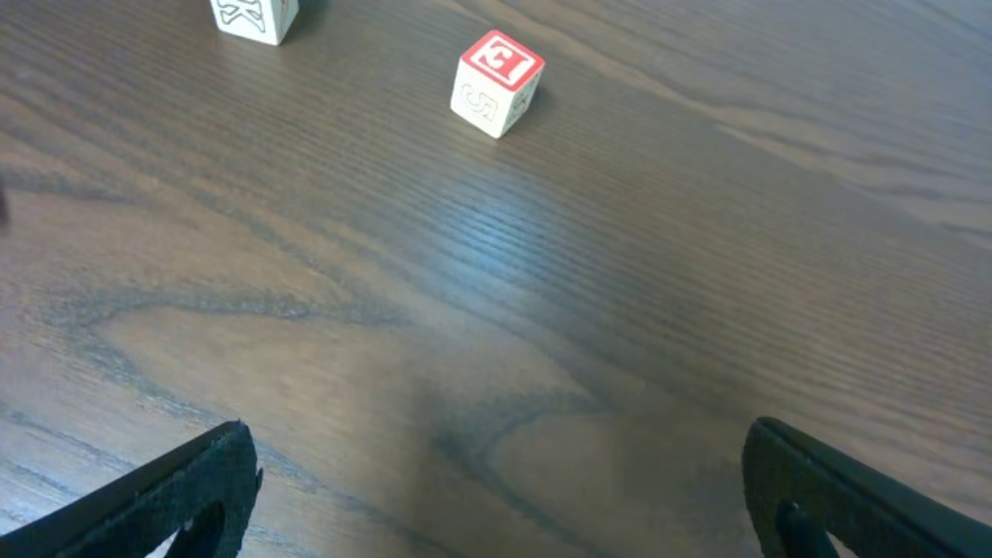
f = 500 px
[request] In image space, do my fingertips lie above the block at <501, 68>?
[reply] No
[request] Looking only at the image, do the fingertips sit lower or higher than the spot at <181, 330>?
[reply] Lower
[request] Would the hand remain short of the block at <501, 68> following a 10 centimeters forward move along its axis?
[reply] Yes
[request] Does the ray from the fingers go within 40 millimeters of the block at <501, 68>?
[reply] No
